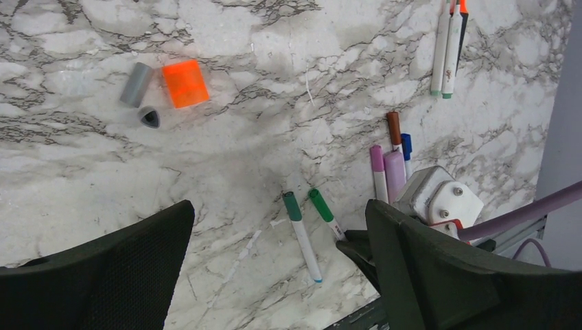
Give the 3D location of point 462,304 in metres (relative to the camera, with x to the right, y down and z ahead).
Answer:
(0.039, 0.031, 0.067)

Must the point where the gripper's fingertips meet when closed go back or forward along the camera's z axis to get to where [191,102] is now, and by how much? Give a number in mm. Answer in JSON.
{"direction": "forward", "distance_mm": 70}

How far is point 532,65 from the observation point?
19.48 inches

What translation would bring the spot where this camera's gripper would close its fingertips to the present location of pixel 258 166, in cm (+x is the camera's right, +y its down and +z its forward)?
(-2.6, -2.0, 13.0)

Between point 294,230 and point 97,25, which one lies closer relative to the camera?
point 97,25

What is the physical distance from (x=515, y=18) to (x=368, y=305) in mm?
473

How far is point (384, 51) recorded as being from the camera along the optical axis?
1.059 feet

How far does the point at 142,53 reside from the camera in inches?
8.24

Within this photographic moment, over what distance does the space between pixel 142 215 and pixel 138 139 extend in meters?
0.061

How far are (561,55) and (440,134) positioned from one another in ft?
1.152

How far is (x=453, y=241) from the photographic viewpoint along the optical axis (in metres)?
0.091

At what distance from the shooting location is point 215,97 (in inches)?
9.57

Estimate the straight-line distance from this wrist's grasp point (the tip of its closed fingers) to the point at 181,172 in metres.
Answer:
0.128

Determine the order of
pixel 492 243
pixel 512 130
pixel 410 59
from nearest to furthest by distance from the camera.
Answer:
pixel 410 59, pixel 512 130, pixel 492 243

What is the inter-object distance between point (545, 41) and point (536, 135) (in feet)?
0.564

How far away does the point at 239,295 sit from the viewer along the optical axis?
305 mm

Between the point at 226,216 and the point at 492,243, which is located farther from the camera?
the point at 492,243

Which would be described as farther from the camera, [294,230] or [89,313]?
[294,230]

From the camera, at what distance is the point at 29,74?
18.2 cm

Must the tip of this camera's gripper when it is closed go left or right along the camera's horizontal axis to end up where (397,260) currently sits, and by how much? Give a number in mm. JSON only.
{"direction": "right", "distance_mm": 45}

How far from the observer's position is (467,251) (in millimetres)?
82

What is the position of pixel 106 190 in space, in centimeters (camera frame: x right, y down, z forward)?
(-13.9, 1.6, 21.9)

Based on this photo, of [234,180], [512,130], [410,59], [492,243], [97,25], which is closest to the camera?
[97,25]

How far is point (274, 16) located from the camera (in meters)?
0.251

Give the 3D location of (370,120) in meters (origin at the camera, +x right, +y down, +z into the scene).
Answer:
(0.087, -0.055, 0.337)

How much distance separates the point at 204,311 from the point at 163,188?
133 mm

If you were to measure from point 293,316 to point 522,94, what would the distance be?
1.699 feet
